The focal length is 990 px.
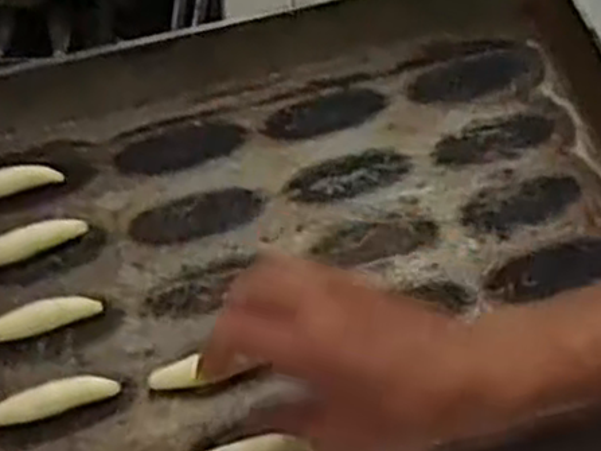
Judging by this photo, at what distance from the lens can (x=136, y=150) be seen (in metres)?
0.732

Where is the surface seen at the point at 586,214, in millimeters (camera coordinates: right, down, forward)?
(201, -8, 688)

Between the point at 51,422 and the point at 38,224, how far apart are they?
0.142 metres

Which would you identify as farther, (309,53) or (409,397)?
(309,53)

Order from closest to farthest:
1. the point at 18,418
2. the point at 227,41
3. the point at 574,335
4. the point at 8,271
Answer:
the point at 574,335, the point at 18,418, the point at 8,271, the point at 227,41

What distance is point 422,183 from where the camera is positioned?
2.321ft

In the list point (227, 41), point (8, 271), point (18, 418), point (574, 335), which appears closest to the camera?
point (574, 335)

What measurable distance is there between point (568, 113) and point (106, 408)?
1.274 ft

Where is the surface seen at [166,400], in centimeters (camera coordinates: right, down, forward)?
(-8.4, 10.9, 62.4)

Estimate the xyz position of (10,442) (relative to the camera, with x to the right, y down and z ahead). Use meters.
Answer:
(-0.178, 0.133, 0.617)

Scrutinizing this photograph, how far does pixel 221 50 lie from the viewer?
757 mm

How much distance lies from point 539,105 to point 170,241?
11.44 inches

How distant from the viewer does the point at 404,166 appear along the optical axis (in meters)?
0.719

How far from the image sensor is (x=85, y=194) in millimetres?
724

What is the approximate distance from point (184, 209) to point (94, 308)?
0.095 metres

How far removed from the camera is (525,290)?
66.3 centimetres

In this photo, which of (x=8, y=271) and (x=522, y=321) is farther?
(x=8, y=271)

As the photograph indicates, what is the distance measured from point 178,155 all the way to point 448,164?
196 mm

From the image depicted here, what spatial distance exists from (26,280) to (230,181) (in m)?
0.155

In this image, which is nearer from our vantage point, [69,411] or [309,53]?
[69,411]

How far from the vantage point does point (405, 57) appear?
2.524 ft

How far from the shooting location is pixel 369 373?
0.468 metres

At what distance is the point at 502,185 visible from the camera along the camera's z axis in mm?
708
